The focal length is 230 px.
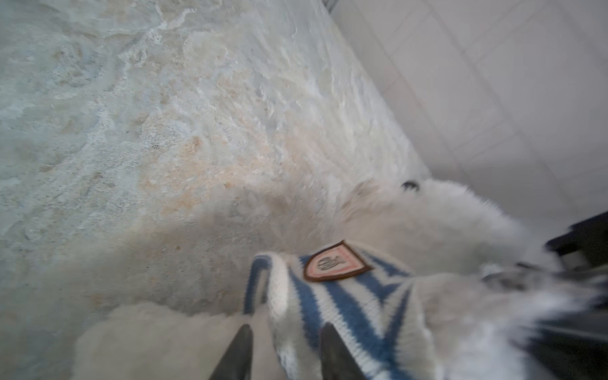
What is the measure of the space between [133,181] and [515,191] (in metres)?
0.749

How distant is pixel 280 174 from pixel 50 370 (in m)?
0.270

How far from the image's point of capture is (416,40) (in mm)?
630

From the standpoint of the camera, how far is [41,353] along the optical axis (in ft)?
0.429

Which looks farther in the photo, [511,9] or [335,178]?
[511,9]

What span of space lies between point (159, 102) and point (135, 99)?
0.024 m

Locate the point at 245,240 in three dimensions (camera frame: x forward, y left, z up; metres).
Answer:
(0.250, 0.067, -0.055)

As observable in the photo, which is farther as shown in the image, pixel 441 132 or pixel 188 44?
pixel 441 132

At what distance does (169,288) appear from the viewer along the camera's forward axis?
18.9 centimetres

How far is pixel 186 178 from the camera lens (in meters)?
0.241

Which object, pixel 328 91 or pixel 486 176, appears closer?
pixel 328 91

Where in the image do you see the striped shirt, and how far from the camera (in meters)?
[345, 305], 0.100 meters

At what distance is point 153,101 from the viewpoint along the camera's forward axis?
0.849ft

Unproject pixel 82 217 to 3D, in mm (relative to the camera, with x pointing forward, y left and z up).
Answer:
(175, 187, -21)

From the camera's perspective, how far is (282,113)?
383 millimetres

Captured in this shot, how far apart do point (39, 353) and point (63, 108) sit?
0.197 metres

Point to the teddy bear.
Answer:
(440, 218)

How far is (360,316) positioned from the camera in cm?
9.6

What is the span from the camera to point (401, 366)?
3.27 inches
